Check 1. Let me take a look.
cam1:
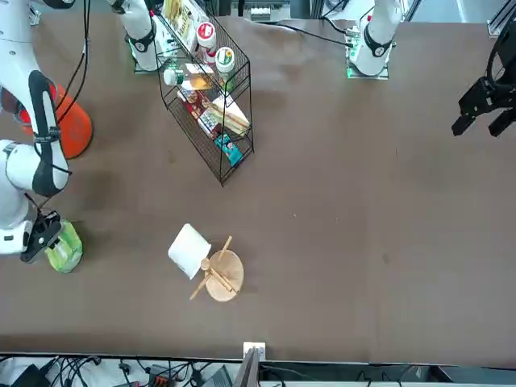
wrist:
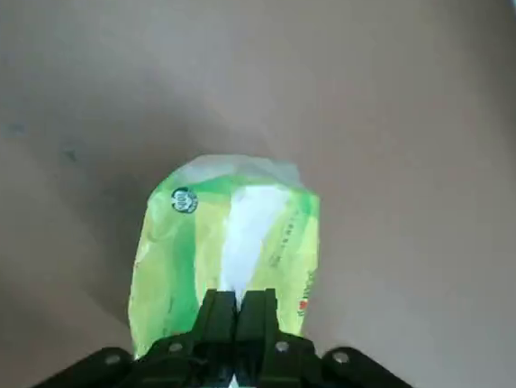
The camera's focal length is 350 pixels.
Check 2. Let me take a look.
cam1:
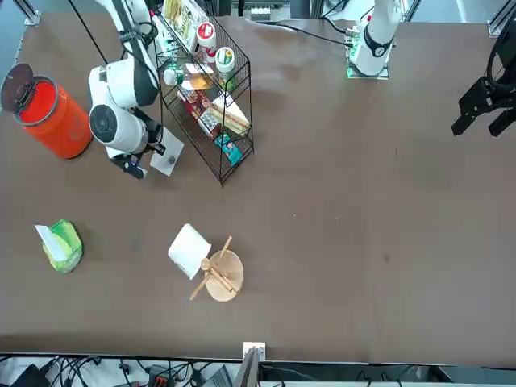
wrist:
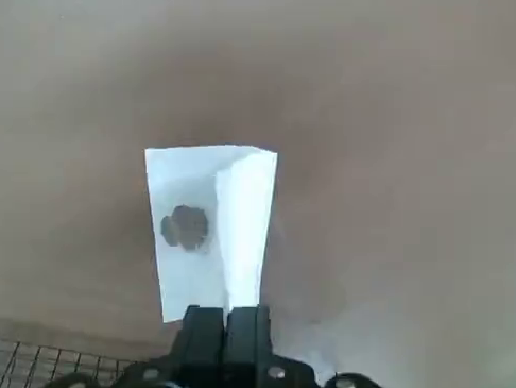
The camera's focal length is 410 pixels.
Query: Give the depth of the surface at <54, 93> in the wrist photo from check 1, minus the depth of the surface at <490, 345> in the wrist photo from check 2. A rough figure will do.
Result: -16 cm
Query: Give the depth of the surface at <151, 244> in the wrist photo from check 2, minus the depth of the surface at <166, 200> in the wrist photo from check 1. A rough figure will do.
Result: 7 cm
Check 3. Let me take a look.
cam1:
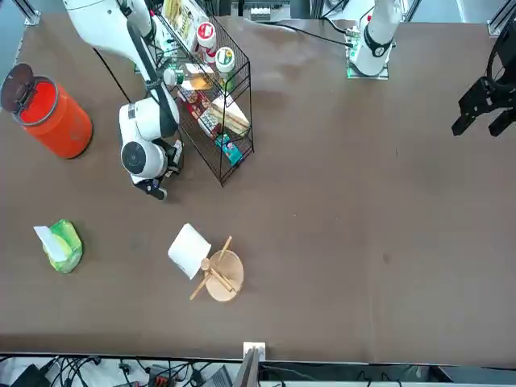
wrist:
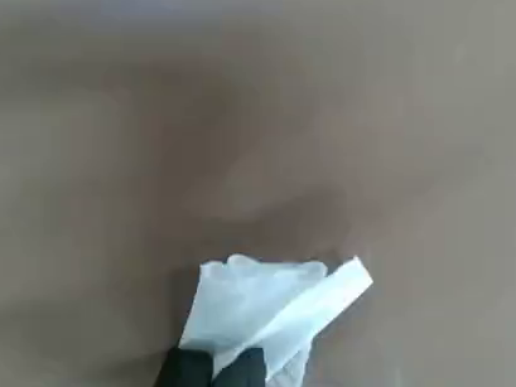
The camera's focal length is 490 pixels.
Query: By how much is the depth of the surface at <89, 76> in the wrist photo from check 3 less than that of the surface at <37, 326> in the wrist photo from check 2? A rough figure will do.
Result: 15 cm
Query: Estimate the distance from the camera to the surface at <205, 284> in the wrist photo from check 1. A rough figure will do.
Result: 20 cm
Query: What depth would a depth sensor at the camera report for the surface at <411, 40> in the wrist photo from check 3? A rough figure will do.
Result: 14 cm
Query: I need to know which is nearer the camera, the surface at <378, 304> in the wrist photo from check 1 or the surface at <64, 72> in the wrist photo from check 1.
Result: the surface at <64, 72> in the wrist photo from check 1
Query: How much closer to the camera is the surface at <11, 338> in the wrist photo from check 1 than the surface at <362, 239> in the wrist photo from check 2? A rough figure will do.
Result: 6 cm
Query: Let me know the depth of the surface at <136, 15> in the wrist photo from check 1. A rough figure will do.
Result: 21 cm
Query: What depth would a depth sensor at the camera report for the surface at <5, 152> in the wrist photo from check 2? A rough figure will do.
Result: 23 cm
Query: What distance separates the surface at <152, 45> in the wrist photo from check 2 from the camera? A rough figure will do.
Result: 22 cm
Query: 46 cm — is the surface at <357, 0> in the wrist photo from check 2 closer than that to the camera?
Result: yes
